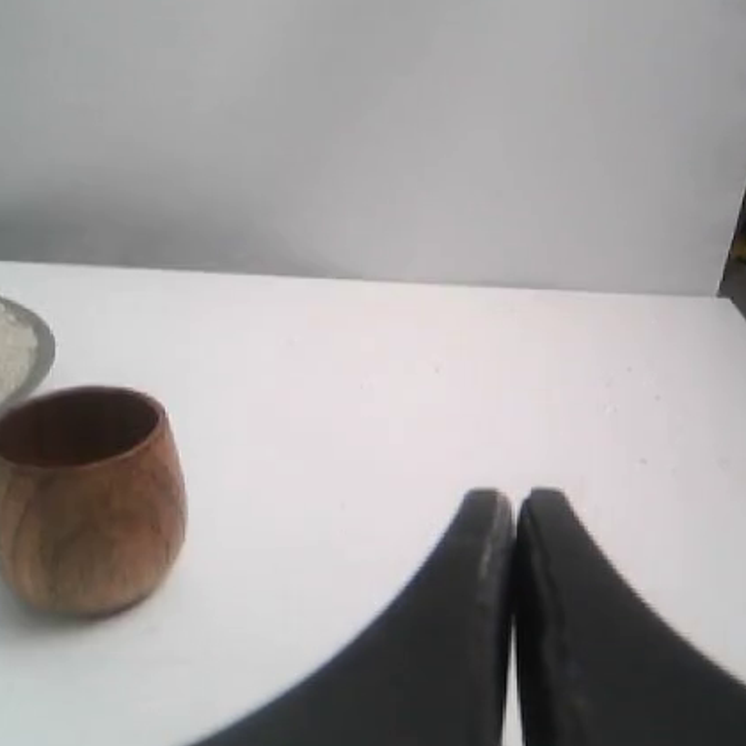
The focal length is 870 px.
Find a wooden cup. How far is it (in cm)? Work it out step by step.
Location: (86, 498)
Edge pixels: (84, 386), (84, 617)
Size in pixels = 617 - 386 = 231 px
Physical size ≈ 9.4 cm
Depth = focal length * physical size / size in pixels = 870 * 9.4 / 231 = 35.4 cm
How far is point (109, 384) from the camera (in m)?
0.527
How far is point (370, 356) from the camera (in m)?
0.592
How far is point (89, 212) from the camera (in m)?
0.709
